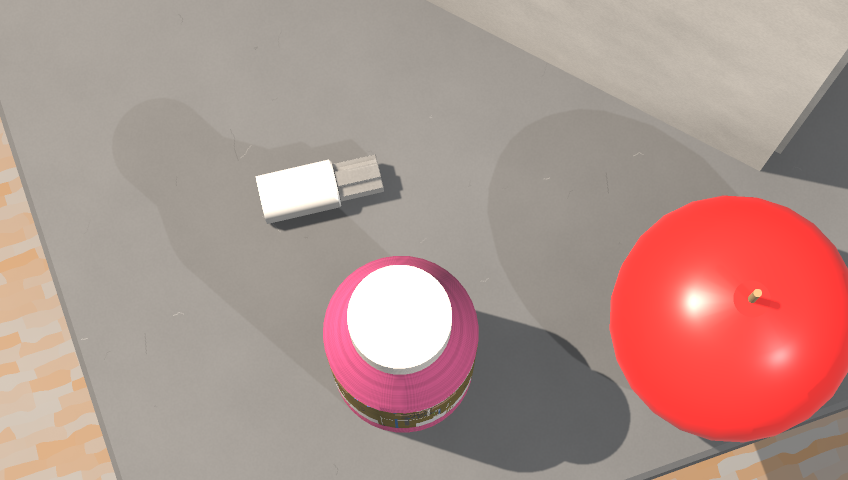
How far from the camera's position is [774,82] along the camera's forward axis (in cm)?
57.3

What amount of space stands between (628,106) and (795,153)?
2.31 inches

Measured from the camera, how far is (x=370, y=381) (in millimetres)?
569

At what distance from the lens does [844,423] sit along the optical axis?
1.533m

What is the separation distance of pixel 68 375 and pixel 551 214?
0.951 metres

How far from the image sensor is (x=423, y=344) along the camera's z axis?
55.1 cm

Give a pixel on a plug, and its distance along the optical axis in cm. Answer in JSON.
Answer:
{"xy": [317, 187], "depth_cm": 64.3}

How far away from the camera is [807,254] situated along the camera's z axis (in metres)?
0.586

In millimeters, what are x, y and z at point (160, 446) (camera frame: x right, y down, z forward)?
(-87, 68, 639)

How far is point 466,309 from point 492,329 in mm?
71

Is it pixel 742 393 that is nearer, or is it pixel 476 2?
pixel 742 393

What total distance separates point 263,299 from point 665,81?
15.1 cm

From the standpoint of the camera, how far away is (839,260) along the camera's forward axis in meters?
0.597

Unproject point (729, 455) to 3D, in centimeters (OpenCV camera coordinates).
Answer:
(24.1, 17.0, 152.8)

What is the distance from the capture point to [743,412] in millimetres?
585

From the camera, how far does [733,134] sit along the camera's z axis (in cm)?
63.6

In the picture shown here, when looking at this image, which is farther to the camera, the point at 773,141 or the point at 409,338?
the point at 773,141

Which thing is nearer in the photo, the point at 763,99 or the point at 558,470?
the point at 763,99
